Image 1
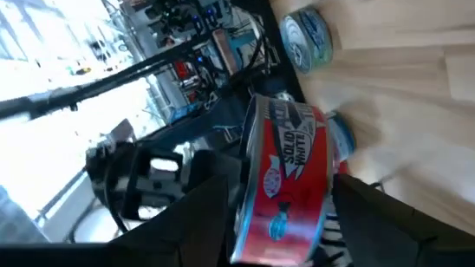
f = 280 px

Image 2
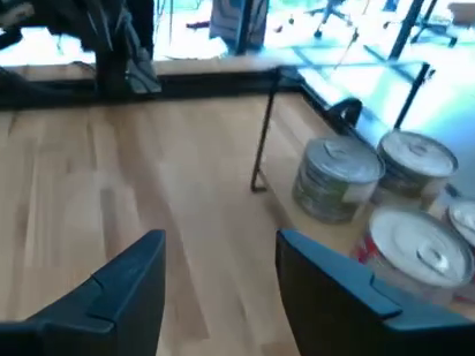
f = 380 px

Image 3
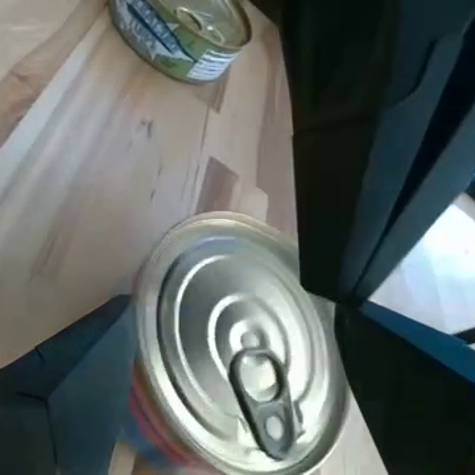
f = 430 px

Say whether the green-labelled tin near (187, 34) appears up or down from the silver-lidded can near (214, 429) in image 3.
up

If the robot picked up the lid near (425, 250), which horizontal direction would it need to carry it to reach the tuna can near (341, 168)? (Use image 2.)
left

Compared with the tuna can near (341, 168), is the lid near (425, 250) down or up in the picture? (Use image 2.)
down

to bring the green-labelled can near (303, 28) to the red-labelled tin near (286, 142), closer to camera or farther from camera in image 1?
closer

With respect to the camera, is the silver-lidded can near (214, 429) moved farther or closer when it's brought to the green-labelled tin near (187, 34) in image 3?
farther

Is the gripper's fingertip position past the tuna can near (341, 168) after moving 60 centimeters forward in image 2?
Yes

